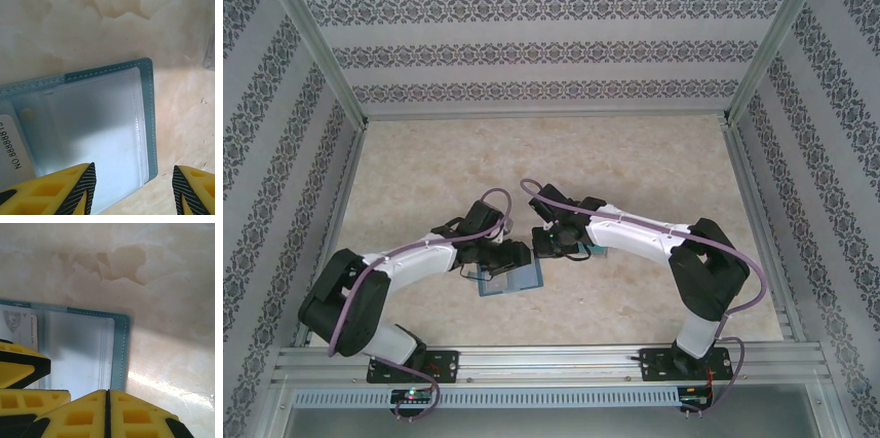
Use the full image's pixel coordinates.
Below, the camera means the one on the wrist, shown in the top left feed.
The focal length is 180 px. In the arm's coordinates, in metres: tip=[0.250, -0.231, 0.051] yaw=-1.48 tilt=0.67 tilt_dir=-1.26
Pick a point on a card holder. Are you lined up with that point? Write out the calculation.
Card holder: pixel (104, 121)
Where the gripper would land, going straight down: (108, 150)
Gap right in the picture ≈ -0.001 m
Gap up in the picture ≈ 0.020 m
Picture right, in the arm's axes = (cos(yaw), sin(yaw)) = (cos(-1.48), sin(-1.48)) = (0.091, -0.996)
Picture up, in the arm's axes = (-sin(yaw), cos(yaw)) = (0.996, 0.091)
Move = gap right × picture right + gap up × picture up = -0.001 × (0.091, -0.996) + 0.020 × (0.996, 0.091) = (0.020, 0.003) m
Goal = tip + move = (0.250, -0.231) + (0.020, 0.003) = (0.270, -0.228) m
Length of the move = √(0.020² + 0.003²) = 0.02022 m
Lined up (within 0.02 m)? 0.02022 ≥ 0.02, so no
